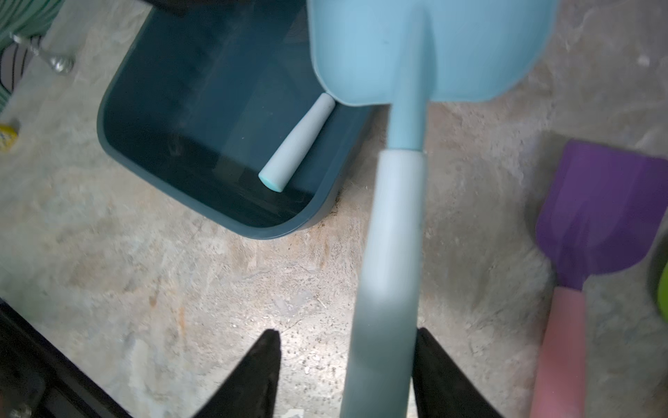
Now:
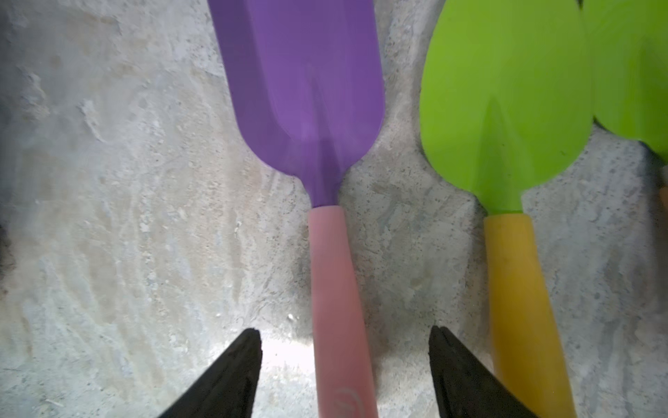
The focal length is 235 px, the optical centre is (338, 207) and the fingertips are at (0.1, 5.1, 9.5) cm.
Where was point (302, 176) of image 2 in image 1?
[556, 262]
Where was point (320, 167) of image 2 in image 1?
[575, 265]
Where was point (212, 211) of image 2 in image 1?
[477, 250]
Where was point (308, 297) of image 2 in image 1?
[525, 338]
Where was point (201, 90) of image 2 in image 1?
[500, 179]
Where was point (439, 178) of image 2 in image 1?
[656, 314]
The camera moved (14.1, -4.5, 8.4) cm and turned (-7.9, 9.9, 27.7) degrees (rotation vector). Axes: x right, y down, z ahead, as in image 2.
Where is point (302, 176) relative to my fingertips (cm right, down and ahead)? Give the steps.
Same point in image 1: (556, 262)
Lens distortion: small
With the camera's turn undone = (556, 262) rotated by (7.9, -9.9, -27.7) degrees = (486, 140)
Disparity in x = 486 - 302 = 184 px
Pixels from centre = 486 - 338 = 148 px
Depth = (focal length * move right - pixels from centre * move ahead) / disparity = (235 * 14.1 - 148 * 8.4) / 184 = (3313.5 - 1243.2) / 184 = 2070.3 / 184 = 11.3 cm
Right of the camera = (x - centre x) * depth / focal length = (302 - 338) * 11.3 / 235 = -1.7 cm
Down from the camera = (y - centre y) * depth / focal length = (176 - 207) * 11.3 / 235 = -1.5 cm
From the fingertips = (right, down, depth) - fingertips = (-1.7, -1.5, 11.3) - (0.1, 5.1, 9.5) = (-1.8, -6.6, 1.8) cm
Would closing now pinch that exact spot? no
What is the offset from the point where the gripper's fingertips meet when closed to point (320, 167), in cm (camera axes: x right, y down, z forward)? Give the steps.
Same point in image 1: (575, 265)
Lens distortion: small
With the camera's turn undone = (575, 265) rotated by (7.9, -9.9, -27.7) degrees = (500, 135)
Disparity in x = 500 - 320 = 180 px
Pixels from centre = 500 - 338 = 162 px
Depth = (focal length * move right - pixels from centre * move ahead) / disparity = (235 * 14.1 - 162 * 8.4) / 180 = (3313.5 - 1360.8) / 180 = 1952.7 / 180 = 10.8 cm
Right of the camera = (x - centre x) * depth / focal length = (320 - 338) * 10.8 / 235 = -0.8 cm
Down from the camera = (y - centre y) * depth / focal length = (167 - 207) * 10.8 / 235 = -1.8 cm
From the fingertips = (right, down, depth) - fingertips = (-0.8, -1.8, 10.8) - (0.1, 5.1, 9.5) = (-0.9, -6.9, 1.3) cm
Would closing now pinch that exact spot? no
